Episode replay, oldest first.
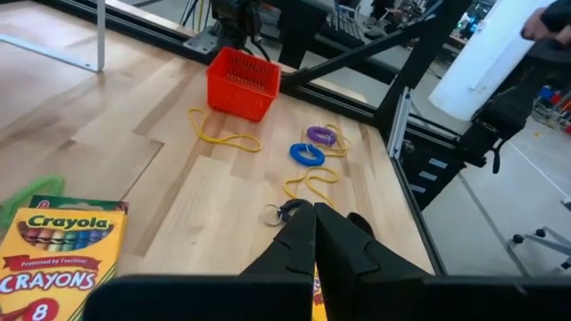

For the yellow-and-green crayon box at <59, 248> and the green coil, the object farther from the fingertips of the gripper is the green coil.
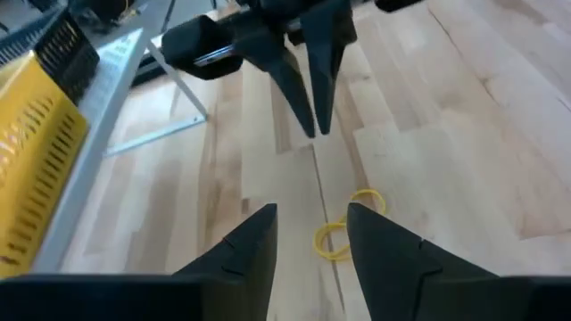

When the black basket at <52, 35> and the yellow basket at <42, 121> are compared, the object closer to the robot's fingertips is the yellow basket.
